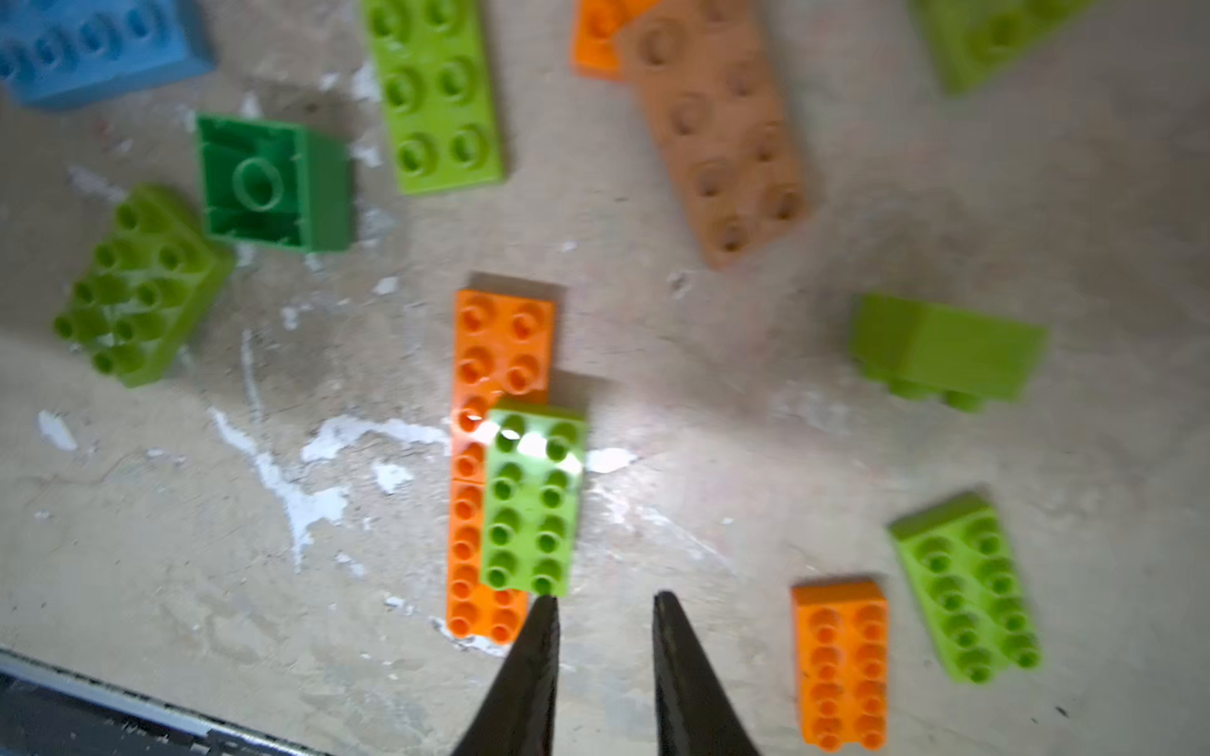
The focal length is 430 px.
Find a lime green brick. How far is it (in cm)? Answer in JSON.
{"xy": [951, 544], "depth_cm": 14.5}
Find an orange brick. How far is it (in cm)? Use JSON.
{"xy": [838, 612], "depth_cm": 15.6}
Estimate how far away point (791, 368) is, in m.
0.14
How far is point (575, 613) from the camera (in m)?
0.18
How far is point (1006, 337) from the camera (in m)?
0.11
